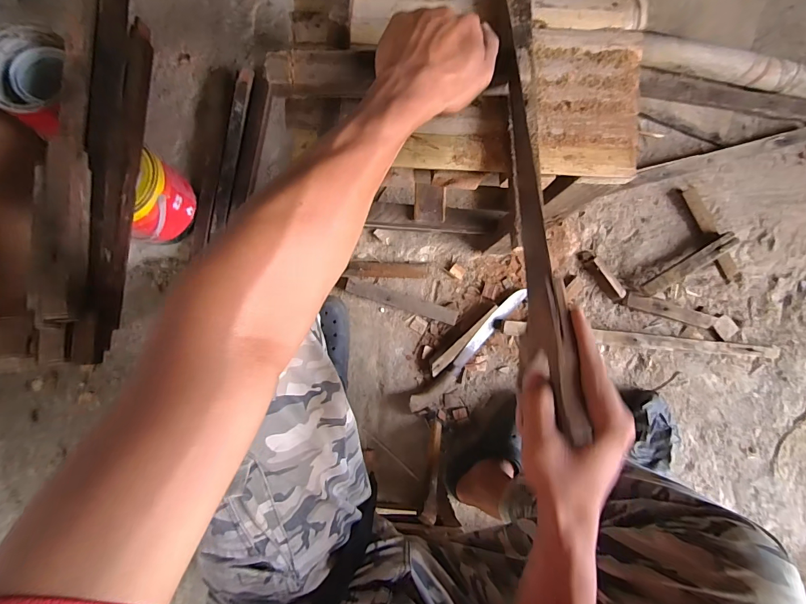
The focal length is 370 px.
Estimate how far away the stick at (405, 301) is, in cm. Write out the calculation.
Opposite edges: (338, 283), (457, 318)
Actual size ≈ 26.4 cm
Size in the image = √((457 − 338)² + (318 − 283)²) = 124 px
Distance from the camera = focal length × actual size ÷ size in the image = 370 × 26.4 ÷ 124 = 78.8 cm
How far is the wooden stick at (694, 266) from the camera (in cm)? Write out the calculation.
Opposite edges: (642, 293), (736, 236)
Actual size ≈ 23.8 cm
Size in the image = √((736 − 642)² + (293 − 236)²) = 110 px
Distance from the camera = focal length × actual size ÷ size in the image = 370 × 23.8 ÷ 110 = 80.1 cm
